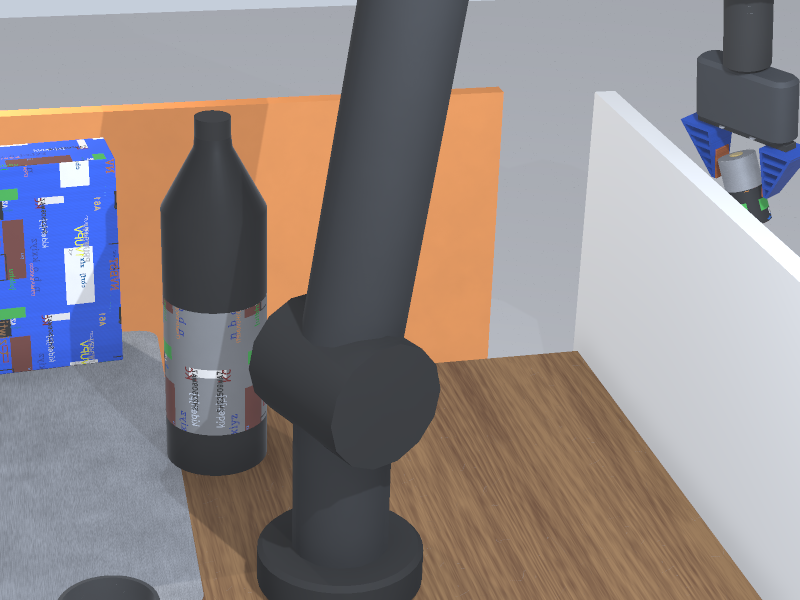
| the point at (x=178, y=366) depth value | 146 cm |
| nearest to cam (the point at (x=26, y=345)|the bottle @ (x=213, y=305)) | the bottle @ (x=213, y=305) |
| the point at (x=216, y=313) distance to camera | 143 cm |
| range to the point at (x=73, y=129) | 188 cm |
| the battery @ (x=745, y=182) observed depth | 148 cm |
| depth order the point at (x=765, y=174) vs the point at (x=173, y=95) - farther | the point at (x=173, y=95) |
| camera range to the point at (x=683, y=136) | 496 cm |
